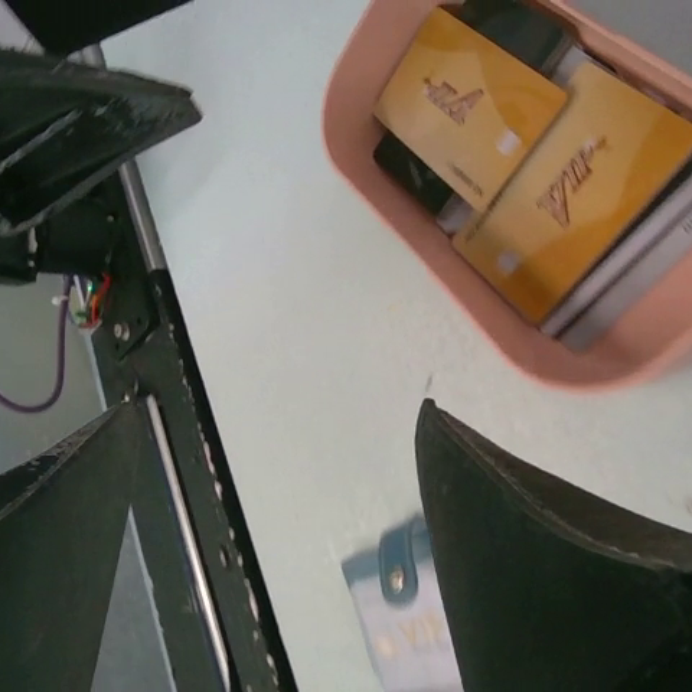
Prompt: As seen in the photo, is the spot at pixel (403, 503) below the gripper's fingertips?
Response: Yes.

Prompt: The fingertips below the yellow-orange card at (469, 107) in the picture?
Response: Yes.

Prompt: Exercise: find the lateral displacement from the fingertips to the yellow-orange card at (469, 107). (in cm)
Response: Right 8.1 cm.

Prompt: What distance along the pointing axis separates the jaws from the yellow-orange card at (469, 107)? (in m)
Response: 0.162 m.

